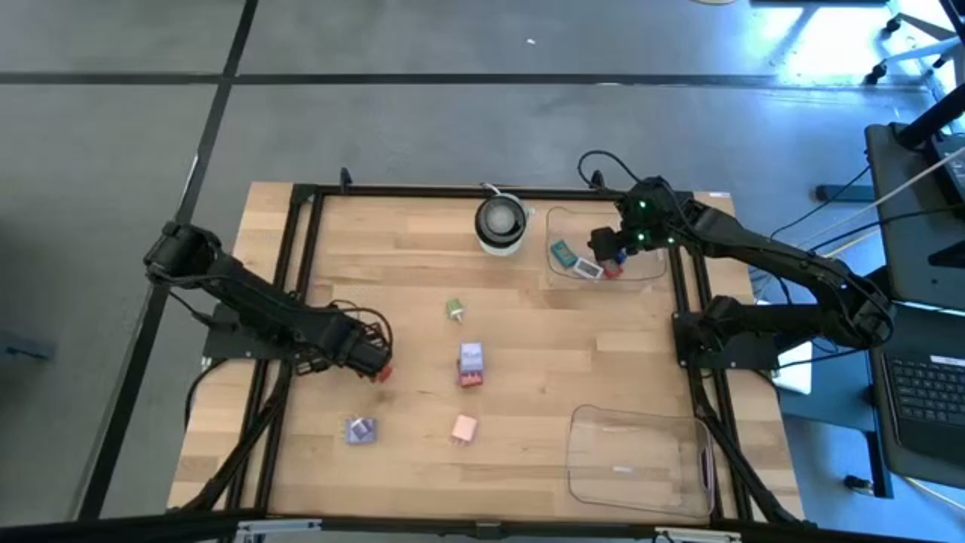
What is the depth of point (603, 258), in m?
0.893
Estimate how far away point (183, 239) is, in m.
0.693
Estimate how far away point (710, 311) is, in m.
0.921
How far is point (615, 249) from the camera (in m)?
0.903
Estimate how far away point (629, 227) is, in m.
0.905
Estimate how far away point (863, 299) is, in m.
0.690
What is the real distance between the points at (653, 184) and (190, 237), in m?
0.736
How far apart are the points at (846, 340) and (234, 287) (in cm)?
88.7
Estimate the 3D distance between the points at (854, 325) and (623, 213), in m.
0.388
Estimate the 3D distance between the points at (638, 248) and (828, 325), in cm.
32.2
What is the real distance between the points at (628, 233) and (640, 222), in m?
0.034
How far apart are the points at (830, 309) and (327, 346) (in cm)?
75.4
